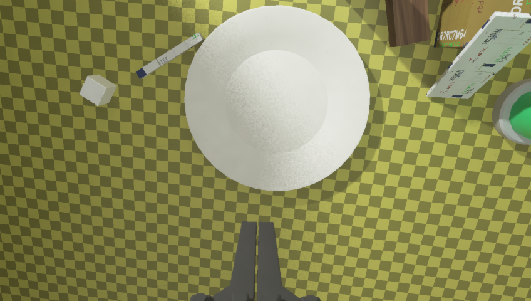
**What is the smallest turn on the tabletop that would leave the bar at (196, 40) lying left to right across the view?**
29°

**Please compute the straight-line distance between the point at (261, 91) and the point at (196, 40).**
114 mm

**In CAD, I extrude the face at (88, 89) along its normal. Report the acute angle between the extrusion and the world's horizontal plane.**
90°

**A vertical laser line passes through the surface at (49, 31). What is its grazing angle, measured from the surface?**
90°

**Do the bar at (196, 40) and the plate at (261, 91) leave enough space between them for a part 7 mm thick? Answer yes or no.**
yes

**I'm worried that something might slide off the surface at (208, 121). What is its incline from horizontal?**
18°

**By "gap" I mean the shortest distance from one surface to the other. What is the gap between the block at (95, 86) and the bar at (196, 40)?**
41 mm

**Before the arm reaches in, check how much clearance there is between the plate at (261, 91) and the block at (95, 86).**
110 mm

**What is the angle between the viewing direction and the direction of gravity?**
17°

